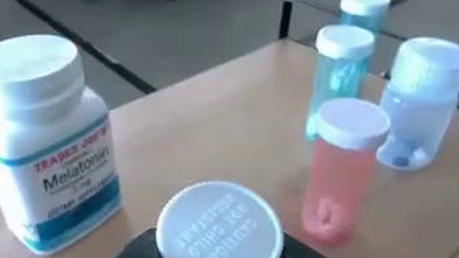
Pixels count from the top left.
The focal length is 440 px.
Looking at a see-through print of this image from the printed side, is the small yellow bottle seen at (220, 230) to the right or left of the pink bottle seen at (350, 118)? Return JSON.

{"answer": "left"}

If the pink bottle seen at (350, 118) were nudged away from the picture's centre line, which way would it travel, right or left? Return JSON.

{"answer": "right"}

